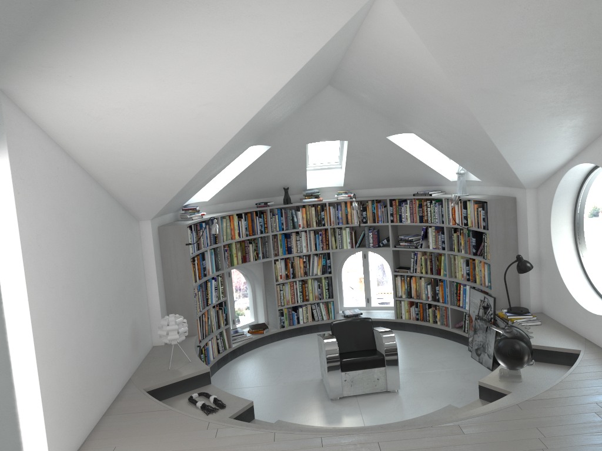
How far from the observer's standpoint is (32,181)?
355cm

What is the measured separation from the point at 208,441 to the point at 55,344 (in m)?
1.31

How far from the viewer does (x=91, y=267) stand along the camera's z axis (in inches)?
175

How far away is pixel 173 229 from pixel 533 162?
159 inches

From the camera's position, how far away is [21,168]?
342 centimetres

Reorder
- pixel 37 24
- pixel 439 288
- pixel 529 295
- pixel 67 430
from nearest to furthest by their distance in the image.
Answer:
pixel 37 24 → pixel 67 430 → pixel 529 295 → pixel 439 288

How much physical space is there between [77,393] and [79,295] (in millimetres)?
739

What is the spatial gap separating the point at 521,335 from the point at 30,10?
4546mm

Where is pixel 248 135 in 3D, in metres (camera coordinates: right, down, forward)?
(-0.50, -0.70, 4.93)

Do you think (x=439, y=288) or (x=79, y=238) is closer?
(x=79, y=238)

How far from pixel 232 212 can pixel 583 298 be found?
14.6 ft

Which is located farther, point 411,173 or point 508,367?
point 411,173

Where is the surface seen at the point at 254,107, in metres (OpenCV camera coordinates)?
(-0.33, -0.73, 3.73)

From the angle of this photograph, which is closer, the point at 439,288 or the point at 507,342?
the point at 507,342

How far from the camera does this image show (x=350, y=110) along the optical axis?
644 centimetres

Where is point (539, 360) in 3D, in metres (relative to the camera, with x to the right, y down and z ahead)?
(2.38, 1.50, 5.19)

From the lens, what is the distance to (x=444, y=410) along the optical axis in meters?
5.08

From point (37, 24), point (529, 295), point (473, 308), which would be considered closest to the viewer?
point (37, 24)

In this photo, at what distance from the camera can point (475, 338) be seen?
263 inches

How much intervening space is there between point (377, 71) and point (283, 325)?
15.5ft

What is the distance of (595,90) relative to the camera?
391 cm

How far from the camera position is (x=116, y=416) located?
14.4 ft

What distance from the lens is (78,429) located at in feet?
12.9
